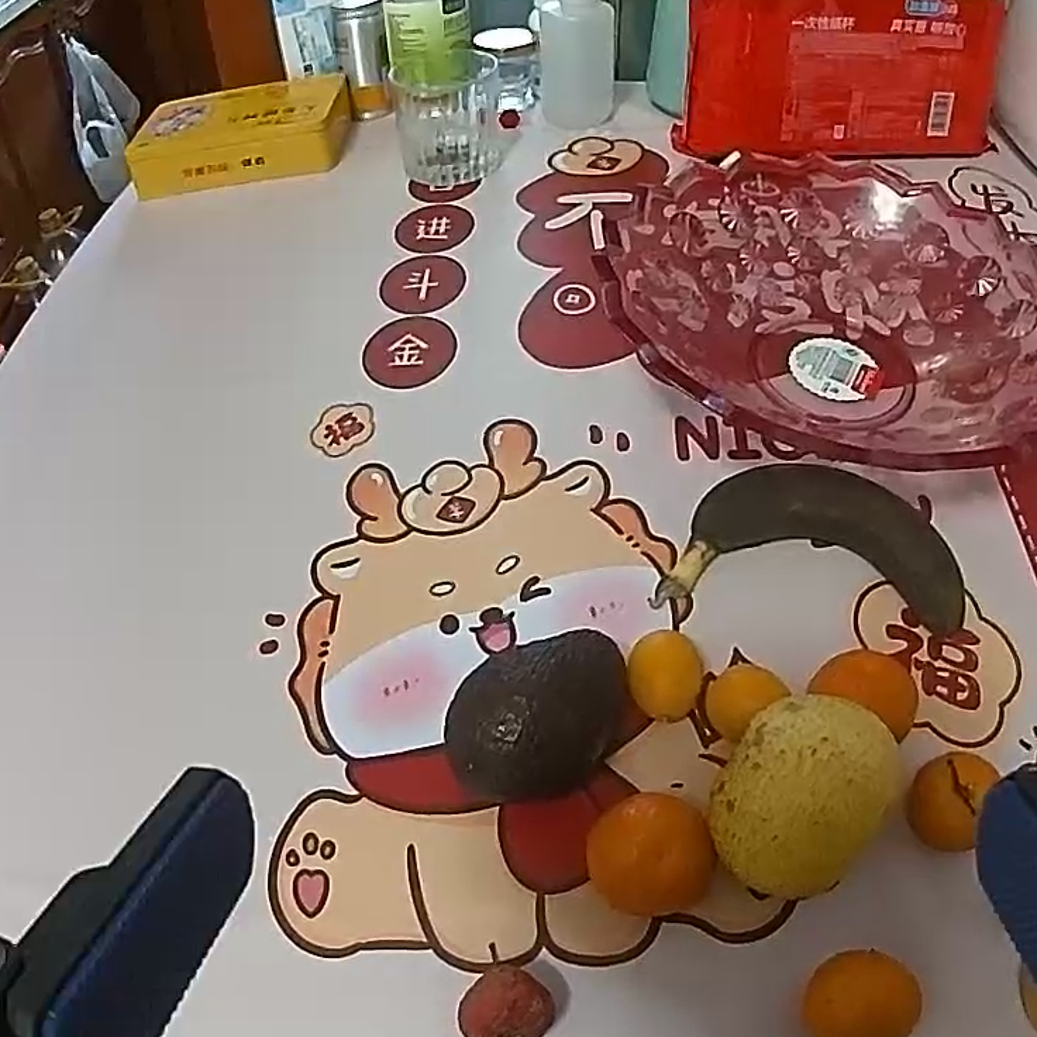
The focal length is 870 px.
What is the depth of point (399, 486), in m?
0.427
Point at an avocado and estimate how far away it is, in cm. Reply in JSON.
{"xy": [536, 719], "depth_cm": 30.1}
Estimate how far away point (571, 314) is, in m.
0.513
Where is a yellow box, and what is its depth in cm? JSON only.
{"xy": [285, 127], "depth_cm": 59.8}
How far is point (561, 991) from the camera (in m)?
0.283
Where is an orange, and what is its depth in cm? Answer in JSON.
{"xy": [864, 998], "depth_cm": 24.9}
